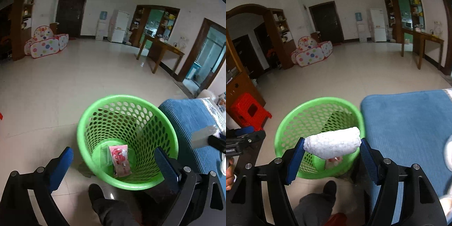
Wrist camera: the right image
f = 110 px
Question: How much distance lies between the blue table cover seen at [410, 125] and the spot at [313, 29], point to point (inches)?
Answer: around 181.4 in

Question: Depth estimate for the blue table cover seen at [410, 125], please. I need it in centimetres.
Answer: around 20.5 cm

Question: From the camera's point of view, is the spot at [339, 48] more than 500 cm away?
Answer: nope

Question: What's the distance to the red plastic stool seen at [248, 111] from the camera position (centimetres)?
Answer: around 99.0 cm

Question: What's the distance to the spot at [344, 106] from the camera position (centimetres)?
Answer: around 34.0 cm

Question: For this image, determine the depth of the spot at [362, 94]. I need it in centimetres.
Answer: around 136.6 cm

